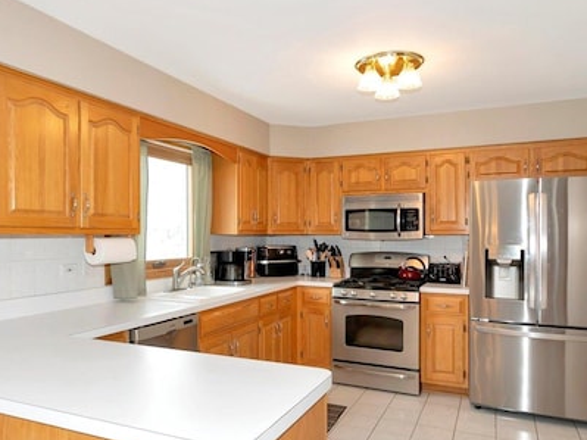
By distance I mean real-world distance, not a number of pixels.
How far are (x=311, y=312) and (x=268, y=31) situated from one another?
8.49ft

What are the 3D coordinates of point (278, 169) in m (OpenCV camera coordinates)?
(-0.15, -0.48, 4.70)

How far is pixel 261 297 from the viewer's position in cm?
377

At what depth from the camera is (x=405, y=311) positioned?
3.96 meters

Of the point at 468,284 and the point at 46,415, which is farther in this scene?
the point at 468,284

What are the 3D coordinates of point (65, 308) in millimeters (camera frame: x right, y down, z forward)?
(-1314, 509, 2661)

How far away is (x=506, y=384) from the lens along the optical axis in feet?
11.7

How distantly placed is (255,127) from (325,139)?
73cm

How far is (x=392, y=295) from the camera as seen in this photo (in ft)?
13.2

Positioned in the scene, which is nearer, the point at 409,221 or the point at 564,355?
the point at 564,355

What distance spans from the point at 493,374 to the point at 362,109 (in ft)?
7.55

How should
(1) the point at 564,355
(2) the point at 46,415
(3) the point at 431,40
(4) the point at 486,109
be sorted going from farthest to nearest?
(4) the point at 486,109 → (1) the point at 564,355 → (3) the point at 431,40 → (2) the point at 46,415

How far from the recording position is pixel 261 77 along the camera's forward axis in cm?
322

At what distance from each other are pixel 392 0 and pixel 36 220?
1897 mm

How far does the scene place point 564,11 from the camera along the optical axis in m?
2.41

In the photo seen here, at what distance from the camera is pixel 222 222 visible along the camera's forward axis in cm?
419

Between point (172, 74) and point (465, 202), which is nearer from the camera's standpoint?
point (172, 74)

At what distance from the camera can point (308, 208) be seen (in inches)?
185

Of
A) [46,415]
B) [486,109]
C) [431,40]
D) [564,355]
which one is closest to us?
[46,415]

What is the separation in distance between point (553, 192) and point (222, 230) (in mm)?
2523

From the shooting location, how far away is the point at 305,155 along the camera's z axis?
184 inches

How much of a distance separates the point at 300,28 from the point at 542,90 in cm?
211

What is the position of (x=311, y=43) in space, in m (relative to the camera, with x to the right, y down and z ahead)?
(0.09, -0.95, 2.67)
